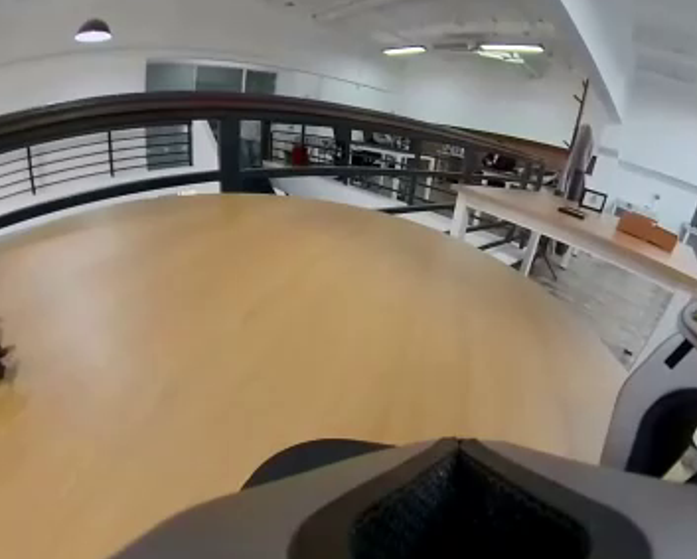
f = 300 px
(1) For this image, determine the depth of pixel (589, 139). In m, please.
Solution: 1.682 metres
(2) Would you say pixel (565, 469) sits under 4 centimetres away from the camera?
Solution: no
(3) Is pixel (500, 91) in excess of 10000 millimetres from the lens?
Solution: no
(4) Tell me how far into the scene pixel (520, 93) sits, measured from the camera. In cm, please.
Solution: 446.9 centimetres
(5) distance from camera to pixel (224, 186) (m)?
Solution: 0.926 metres
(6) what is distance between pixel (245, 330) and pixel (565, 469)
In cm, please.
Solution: 25.2 centimetres
